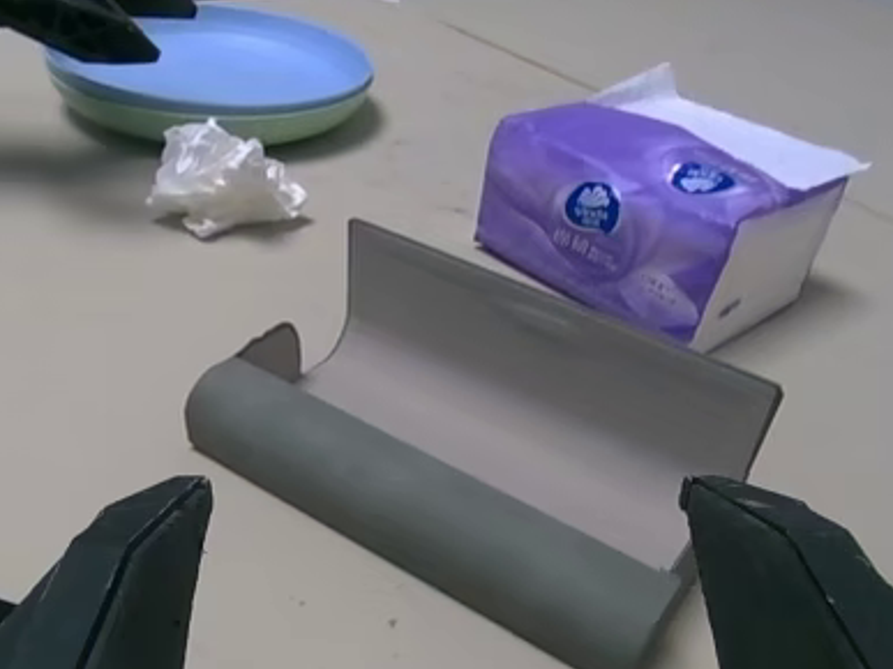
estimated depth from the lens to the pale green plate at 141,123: 473 millimetres.
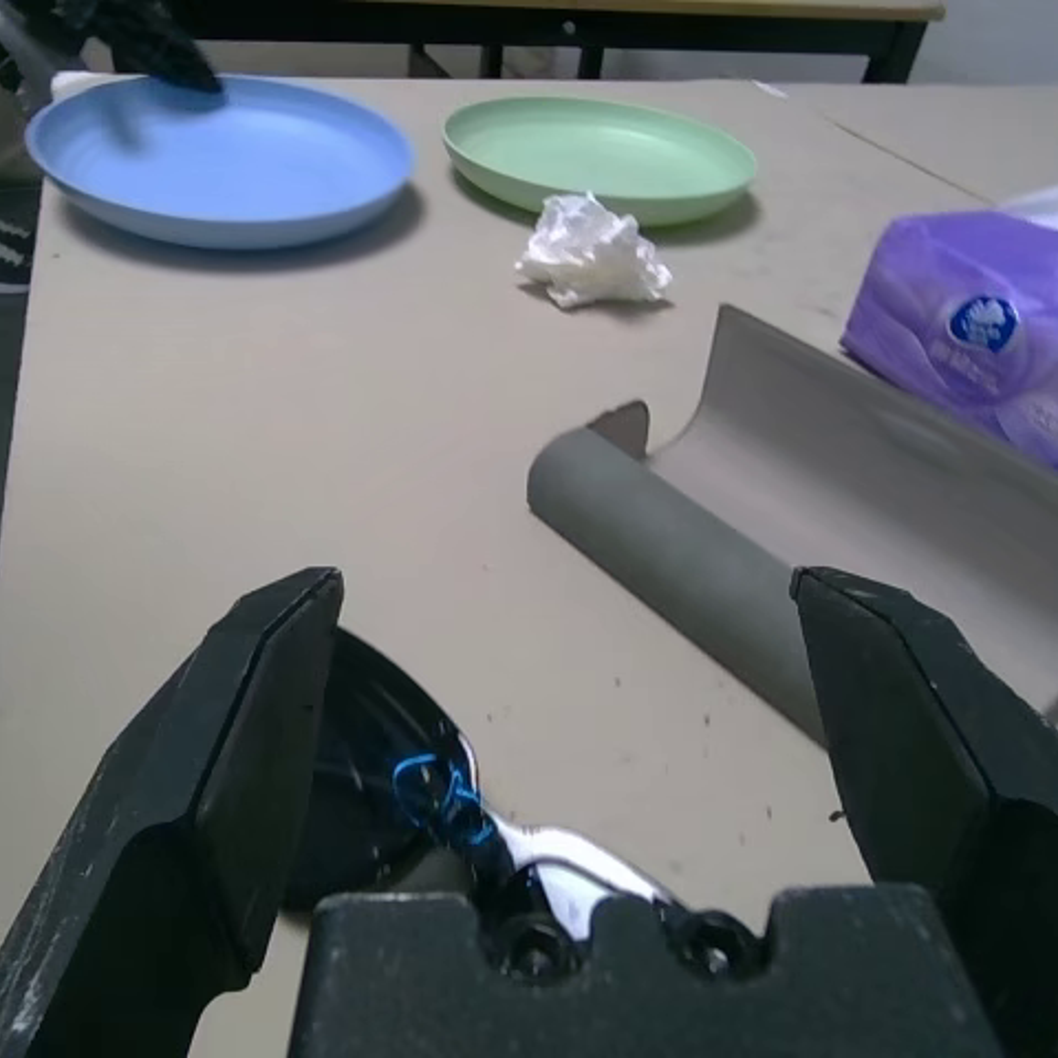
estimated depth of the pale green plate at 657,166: 553 millimetres.
